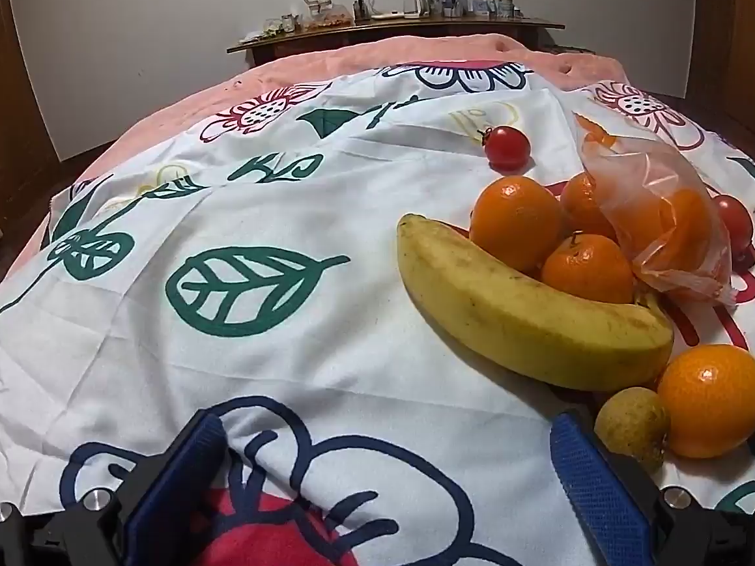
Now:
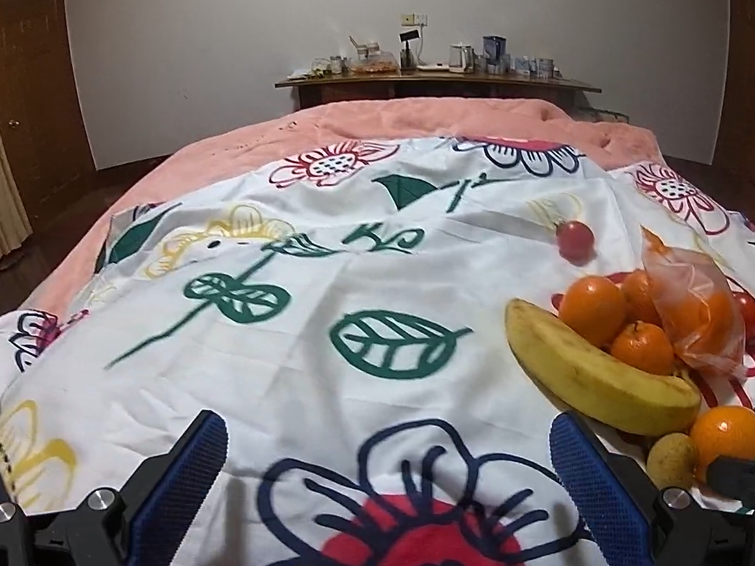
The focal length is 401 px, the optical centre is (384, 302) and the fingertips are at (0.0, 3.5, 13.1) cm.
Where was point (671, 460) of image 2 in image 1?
[627, 430]
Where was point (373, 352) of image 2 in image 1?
[209, 301]
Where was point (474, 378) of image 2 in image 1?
[332, 325]
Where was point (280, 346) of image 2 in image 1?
[108, 306]
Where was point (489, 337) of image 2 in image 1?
[372, 267]
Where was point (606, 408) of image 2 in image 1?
[523, 354]
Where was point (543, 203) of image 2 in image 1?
[470, 113]
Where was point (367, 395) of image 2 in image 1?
[193, 361]
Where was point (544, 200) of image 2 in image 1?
[471, 110]
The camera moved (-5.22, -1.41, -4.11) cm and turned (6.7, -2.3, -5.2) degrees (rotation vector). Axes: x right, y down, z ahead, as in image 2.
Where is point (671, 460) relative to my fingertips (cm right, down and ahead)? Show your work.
In image 1: (627, 430)
Lens distortion: too large to triangulate
Depth ≈ 12.6 cm
Right of the camera ≈ 12.0 cm
Down from the camera ≈ 6.6 cm
From the fingertips = (right, down, depth) - fingertips = (12.0, 6.6, 12.6) - (0.0, 3.5, 13.1) = (12.0, 3.1, -0.5) cm
If I closed now, would that point be between the fingertips? no
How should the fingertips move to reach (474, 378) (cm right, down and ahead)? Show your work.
In image 1: (332, 325)
Lens distortion: small
With the camera's turn undone = (332, 325) rotated by (-6.7, 2.3, 5.2) degrees = (344, 368)
Disparity in x = 344 - 474 = -130 px
Pixels from centre = 344 - 384 = -40 px
Depth = (focal length * move right - pixels from centre * move ahead) / disparity = (401 * (-5.22) - (-40) * (-4.11)) / (-130) = (-2093.22 - 164.4) / (-130) = -2257.62 / (-130) = 17.4 cm
Right of the camera = (x - centre x) * depth / focal length = (474 - 384) * 17.4 / 401 = 3.9 cm
Down from the camera = (y - centre y) * depth / focal length = (378 - 302) * 17.4 / 401 = 3.3 cm
From the fingertips = (right, down, depth) - fingertips = (3.9, 3.3, 17.4) - (0.0, 3.5, 13.1) = (3.9, -0.2, 4.3) cm
If I closed now, would that point be between the fingertips? no
